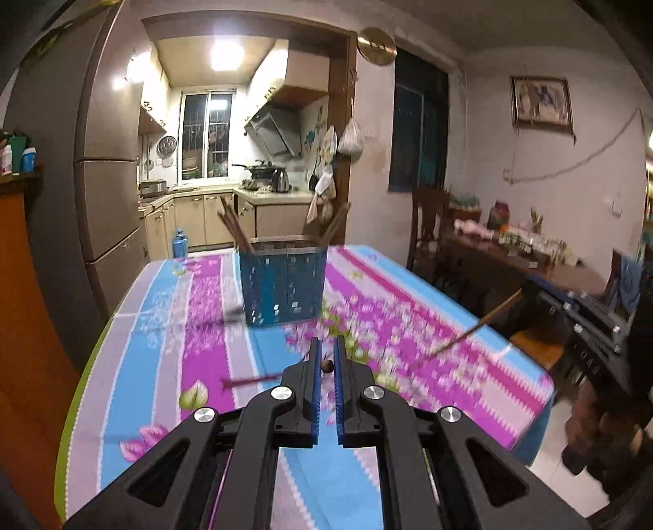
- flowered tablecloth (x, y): (172, 326)
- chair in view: YES
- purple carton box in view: NO
